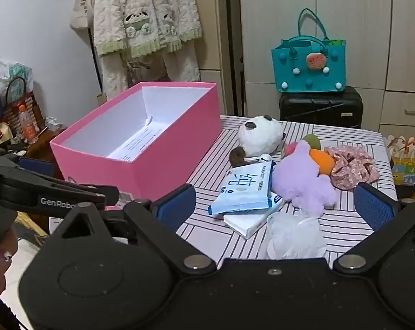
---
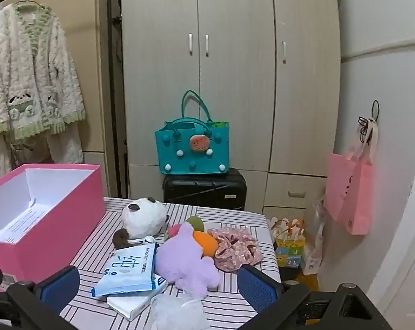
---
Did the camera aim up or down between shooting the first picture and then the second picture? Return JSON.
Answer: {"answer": "up"}
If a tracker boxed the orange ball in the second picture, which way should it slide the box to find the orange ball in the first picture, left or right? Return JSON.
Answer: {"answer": "right"}
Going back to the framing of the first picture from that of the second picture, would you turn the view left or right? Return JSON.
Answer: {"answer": "left"}
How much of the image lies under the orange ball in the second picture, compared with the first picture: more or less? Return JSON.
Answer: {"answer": "less"}
